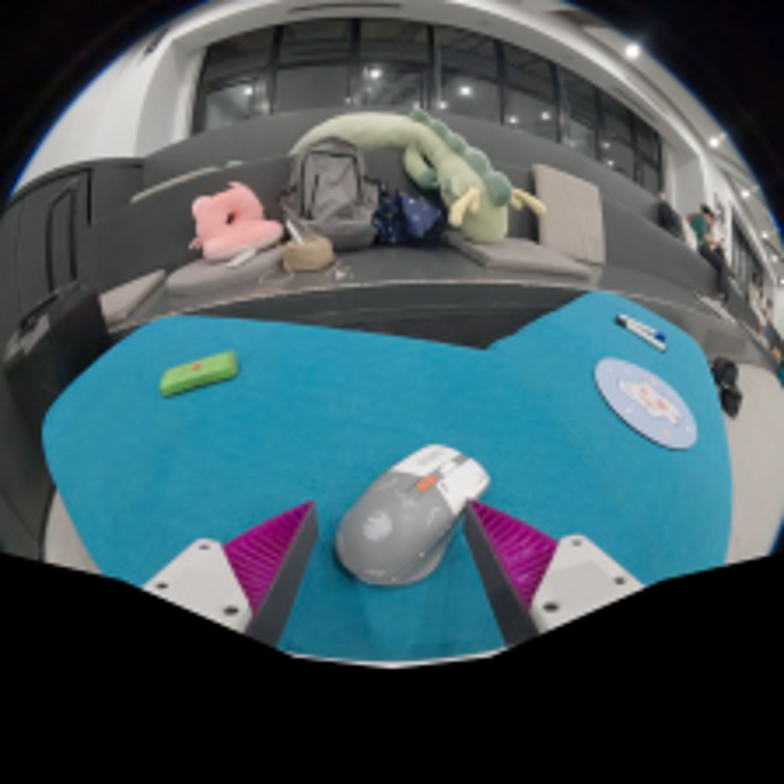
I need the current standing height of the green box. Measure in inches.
0.9
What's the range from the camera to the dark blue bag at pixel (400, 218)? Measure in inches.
37.7
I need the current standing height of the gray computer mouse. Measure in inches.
2.3
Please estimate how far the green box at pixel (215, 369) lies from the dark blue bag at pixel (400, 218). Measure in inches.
34.9
